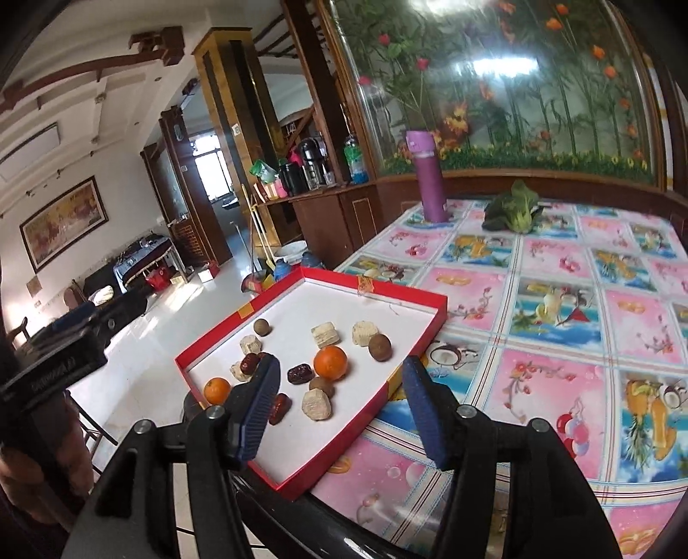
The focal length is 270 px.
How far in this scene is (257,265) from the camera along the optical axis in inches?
99.98

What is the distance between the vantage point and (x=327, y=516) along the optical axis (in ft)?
0.47

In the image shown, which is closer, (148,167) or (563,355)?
(563,355)

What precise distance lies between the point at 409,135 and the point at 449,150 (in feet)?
3.00

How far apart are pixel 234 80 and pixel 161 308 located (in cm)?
271.6

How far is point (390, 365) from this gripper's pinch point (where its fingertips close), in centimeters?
14.2

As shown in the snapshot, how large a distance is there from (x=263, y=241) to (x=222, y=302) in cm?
72.1

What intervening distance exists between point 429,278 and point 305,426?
0.930 feet

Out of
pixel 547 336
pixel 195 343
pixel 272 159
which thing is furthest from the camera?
pixel 272 159

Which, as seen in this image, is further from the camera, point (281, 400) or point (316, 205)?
point (316, 205)

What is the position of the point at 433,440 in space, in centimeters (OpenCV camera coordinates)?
(2.9, 4.7, 6.9)

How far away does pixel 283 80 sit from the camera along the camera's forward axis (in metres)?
3.55

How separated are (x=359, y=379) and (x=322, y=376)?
3.7 cm

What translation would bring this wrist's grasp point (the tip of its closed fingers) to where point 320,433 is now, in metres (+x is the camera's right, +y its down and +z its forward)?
(-0.018, 0.086, 0.075)

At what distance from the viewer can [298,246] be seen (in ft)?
6.79

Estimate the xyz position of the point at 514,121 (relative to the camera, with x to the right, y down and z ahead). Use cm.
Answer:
(87.9, -86.0, 91.7)

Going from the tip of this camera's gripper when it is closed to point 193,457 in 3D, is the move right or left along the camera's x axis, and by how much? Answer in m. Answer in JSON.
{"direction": "left", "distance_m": 0.041}

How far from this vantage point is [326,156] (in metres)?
1.65

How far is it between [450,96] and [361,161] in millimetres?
672

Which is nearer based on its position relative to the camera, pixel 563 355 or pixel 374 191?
pixel 563 355

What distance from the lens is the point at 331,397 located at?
237 mm

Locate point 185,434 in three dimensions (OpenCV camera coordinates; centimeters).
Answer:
(-5.0, 4.7, 6.6)

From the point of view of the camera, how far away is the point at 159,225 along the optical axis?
3992 mm

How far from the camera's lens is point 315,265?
70.11 inches

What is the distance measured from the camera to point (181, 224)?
360.2 cm

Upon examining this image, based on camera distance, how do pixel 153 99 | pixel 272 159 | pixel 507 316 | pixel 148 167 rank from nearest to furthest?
pixel 507 316 → pixel 272 159 → pixel 153 99 → pixel 148 167

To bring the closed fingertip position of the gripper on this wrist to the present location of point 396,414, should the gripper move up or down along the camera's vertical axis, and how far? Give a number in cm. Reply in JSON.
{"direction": "down", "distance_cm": 7.2}
